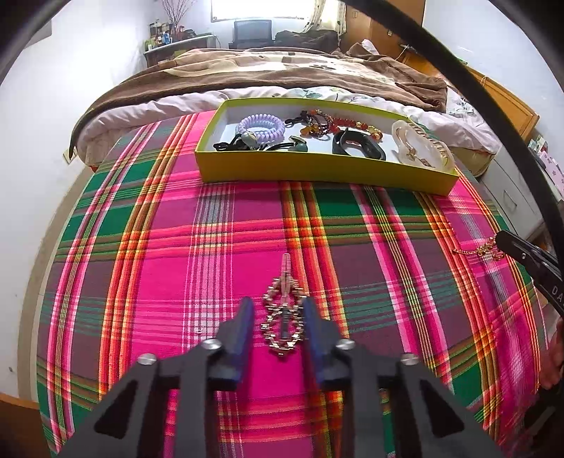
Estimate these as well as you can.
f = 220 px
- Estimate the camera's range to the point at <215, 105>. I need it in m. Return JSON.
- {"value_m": 0.481}
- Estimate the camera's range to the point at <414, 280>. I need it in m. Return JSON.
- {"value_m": 0.141}
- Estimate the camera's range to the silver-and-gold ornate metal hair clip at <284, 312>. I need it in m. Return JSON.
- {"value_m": 0.127}
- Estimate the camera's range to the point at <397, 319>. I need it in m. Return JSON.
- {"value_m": 0.125}
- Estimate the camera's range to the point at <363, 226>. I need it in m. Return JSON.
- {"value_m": 0.167}
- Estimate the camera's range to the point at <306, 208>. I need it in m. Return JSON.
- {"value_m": 0.175}
